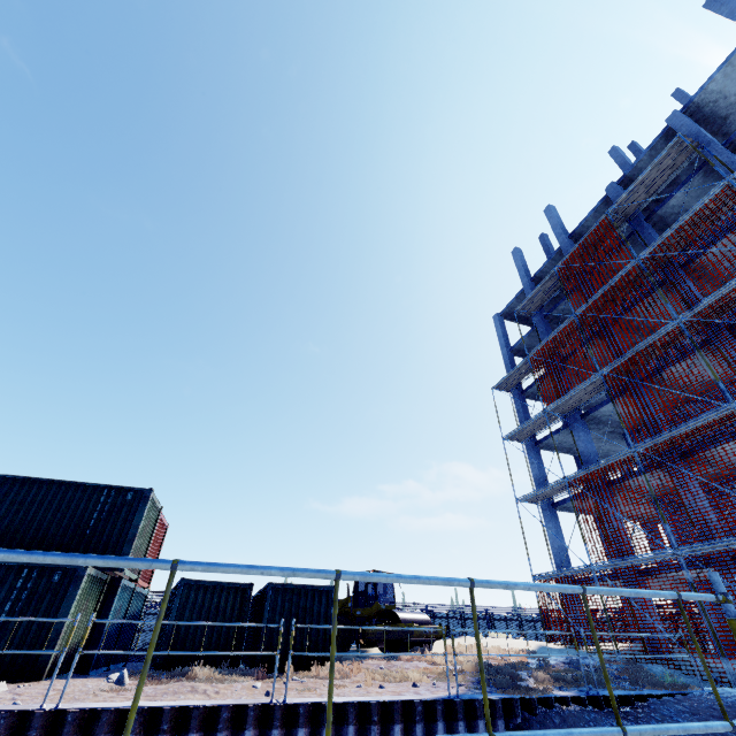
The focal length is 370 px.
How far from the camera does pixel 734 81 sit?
59.6 ft

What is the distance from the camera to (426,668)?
11625 millimetres

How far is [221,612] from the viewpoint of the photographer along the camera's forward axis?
12438 millimetres

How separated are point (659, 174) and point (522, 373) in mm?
12745

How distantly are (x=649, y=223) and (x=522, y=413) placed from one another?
13270 millimetres

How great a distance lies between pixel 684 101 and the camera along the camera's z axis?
27.6 meters

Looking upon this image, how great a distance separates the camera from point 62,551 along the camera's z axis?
1136cm

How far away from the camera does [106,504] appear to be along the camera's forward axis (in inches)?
488

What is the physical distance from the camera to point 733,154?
16.6 m

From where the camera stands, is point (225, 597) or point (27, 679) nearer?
point (27, 679)

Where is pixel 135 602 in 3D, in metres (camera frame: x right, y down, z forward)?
(-9.35, 9.39, 14.77)

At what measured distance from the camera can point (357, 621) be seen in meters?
16.6

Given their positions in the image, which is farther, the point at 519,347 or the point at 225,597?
the point at 519,347

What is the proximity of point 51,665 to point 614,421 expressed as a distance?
85.2 ft

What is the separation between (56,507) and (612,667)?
65.0ft

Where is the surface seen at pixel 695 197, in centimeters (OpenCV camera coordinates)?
(1674, -874, 1883)

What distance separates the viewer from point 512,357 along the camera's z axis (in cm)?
2898

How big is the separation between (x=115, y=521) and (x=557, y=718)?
13.6 metres

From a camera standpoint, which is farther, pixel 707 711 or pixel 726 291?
pixel 726 291

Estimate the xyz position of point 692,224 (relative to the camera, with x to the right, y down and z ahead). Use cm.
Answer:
(1356, -598, 1536)

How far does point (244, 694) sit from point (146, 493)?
7.26 meters

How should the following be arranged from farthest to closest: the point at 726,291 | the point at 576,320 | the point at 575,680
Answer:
the point at 576,320
the point at 726,291
the point at 575,680

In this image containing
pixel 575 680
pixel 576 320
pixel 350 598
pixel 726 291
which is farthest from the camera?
pixel 576 320
